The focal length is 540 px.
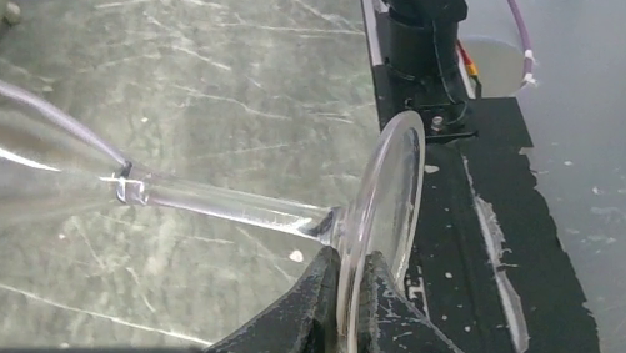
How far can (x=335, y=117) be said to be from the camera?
0.483m

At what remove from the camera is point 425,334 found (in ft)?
0.285

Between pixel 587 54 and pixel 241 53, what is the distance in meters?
0.346

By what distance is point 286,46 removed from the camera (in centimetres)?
56.8

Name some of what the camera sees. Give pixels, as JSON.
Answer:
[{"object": "wine glass", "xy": [139, 192]}]

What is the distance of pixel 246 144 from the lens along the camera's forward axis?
472 millimetres

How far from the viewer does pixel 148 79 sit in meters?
0.556

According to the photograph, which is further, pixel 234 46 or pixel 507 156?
pixel 234 46

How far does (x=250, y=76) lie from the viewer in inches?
21.26

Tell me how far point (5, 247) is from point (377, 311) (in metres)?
0.405

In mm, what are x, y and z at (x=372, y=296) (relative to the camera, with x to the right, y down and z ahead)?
(12, 24, 107)

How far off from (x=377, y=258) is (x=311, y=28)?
1.606 ft

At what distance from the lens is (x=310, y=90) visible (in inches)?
20.21

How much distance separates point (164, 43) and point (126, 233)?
0.259 metres

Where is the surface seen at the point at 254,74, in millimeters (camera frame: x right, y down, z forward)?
(-55, -100, 542)

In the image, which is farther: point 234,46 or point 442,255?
point 234,46

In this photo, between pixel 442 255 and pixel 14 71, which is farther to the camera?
pixel 14 71

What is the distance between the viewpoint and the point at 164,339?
1.161 feet
